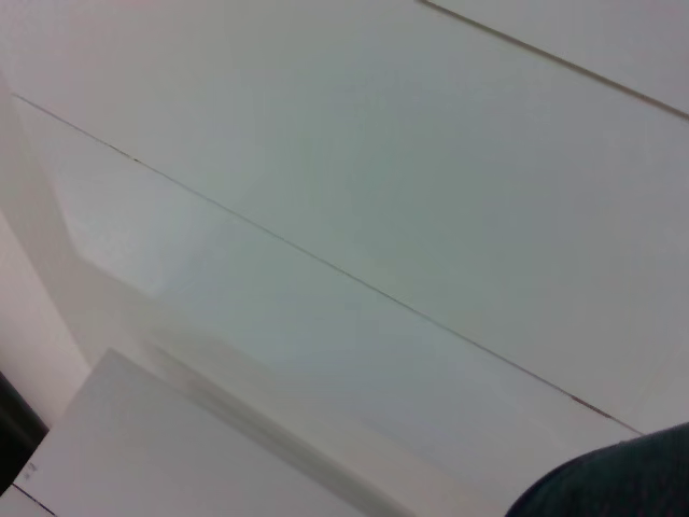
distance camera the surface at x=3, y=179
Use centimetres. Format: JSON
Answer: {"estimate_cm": 112.3}
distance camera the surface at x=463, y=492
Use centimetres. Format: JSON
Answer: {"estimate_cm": 104.4}
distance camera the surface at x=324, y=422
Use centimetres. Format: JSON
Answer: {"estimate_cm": 116.2}
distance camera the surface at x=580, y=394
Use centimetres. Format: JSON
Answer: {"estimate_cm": 69.7}
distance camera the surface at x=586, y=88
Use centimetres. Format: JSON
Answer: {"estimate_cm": 44.8}
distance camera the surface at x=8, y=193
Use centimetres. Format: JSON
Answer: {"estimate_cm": 116.7}
